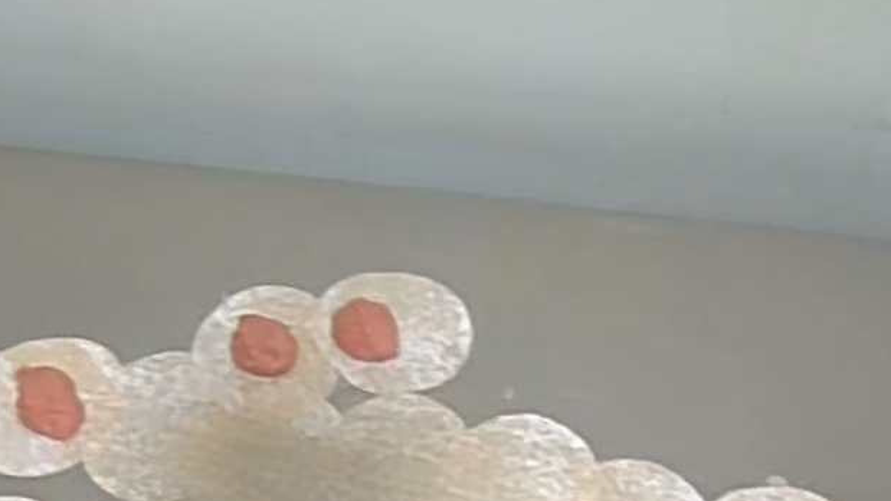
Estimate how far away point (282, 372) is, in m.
0.619
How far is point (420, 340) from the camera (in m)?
0.625
